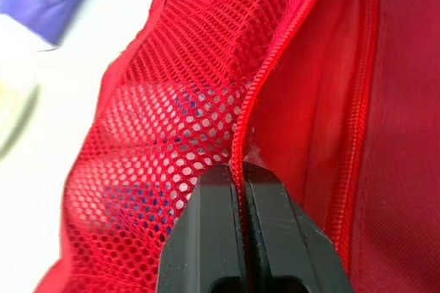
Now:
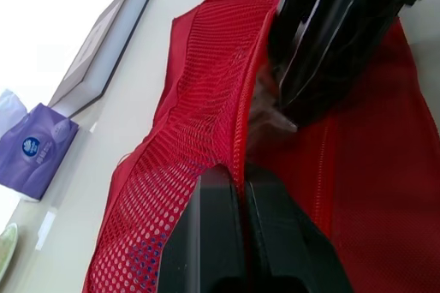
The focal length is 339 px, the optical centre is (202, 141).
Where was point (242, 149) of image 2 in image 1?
on the gripper
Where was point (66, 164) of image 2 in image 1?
[87, 6]
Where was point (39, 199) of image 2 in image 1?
[54, 44]
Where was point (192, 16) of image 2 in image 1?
out of view
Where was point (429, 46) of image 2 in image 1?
out of view
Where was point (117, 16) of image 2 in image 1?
out of view
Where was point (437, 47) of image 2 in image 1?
out of view
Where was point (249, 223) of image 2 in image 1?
on the gripper
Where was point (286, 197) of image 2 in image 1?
on the gripper
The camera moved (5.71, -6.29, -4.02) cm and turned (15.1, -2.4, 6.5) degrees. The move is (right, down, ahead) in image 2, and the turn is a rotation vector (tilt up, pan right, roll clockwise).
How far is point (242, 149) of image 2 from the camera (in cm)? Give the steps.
Same point in image 1: it moves with the camera, so can't triangulate
Depth ~ 8.9 cm
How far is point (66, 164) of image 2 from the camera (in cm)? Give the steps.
Same point in image 1: (87, 6)
Lens distortion: small
Corrected for the turn = (87, 6) rotated by (-15.1, 2.4, -6.5) degrees = (100, 114)
Disparity in y = 114 - 164 = -50 px
Pixels from centre = 114 - 141 = -27 px
Depth = (focal length * move down - pixels from centre * move ahead) / disparity = (339 * (-6.29) - (-27) * (-4.02)) / (-50) = (-2132.31 - 108.54) / (-50) = -2240.85 / (-50) = 44.8 cm
